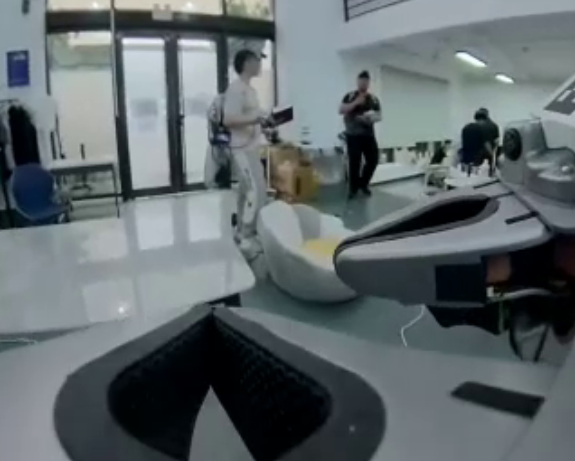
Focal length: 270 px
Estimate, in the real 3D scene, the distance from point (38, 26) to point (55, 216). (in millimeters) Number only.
2416
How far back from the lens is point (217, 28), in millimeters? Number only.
3323
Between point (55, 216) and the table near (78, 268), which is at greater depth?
point (55, 216)
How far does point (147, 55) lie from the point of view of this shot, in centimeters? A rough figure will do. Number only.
295
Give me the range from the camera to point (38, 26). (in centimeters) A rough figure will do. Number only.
173
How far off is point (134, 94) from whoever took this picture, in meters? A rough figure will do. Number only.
3.07
